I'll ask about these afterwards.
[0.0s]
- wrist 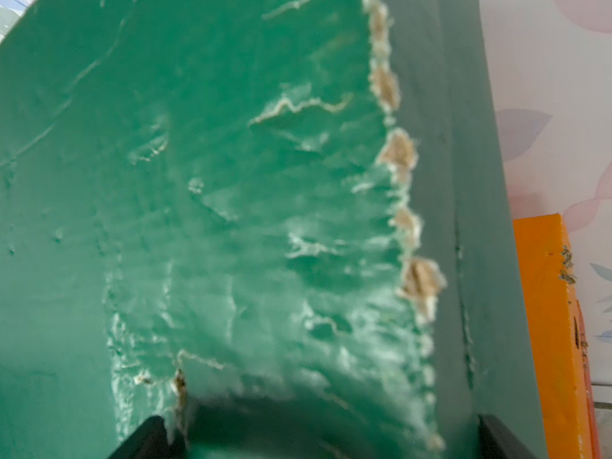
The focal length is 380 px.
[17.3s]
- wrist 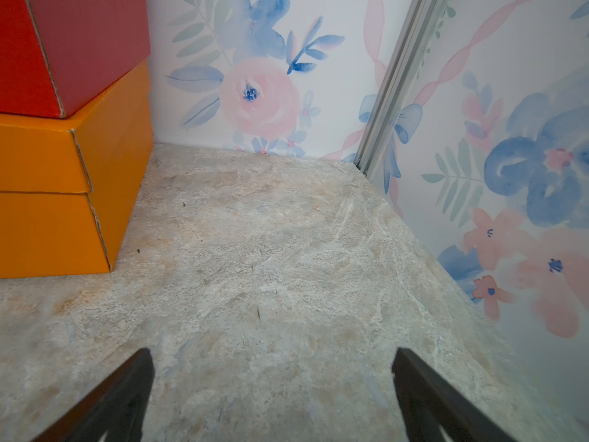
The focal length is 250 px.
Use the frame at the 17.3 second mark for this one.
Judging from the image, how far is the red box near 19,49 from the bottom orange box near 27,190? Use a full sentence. Going straight from the red box near 19,49 to the bottom orange box near 27,190 covers 76mm.
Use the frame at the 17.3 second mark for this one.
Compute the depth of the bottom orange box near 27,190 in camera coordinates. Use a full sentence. The depth at the bottom orange box near 27,190 is 145mm.
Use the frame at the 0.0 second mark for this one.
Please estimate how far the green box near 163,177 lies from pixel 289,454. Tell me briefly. Straight-line distance, the green box near 163,177 to pixel 289,454: 69mm.
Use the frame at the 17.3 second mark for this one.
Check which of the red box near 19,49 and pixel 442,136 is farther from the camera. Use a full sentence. Given the red box near 19,49 and pixel 442,136, the farther one from the lens is pixel 442,136.
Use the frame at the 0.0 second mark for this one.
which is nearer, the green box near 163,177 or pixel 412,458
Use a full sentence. Weighing the green box near 163,177 against pixel 412,458 for camera distance, the nearer is pixel 412,458.
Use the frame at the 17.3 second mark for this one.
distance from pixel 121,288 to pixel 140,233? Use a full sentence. The distance of pixel 121,288 from pixel 140,233 is about 65mm.
